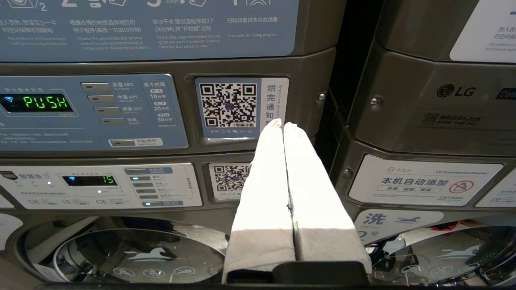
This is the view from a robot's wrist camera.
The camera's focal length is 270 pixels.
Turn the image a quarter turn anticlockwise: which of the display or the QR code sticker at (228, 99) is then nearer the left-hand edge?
The QR code sticker.
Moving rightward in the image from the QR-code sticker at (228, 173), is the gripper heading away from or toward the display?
Away from.
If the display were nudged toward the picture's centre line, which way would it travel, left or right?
Right.
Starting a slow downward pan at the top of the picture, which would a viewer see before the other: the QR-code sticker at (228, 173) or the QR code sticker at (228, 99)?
The QR code sticker.
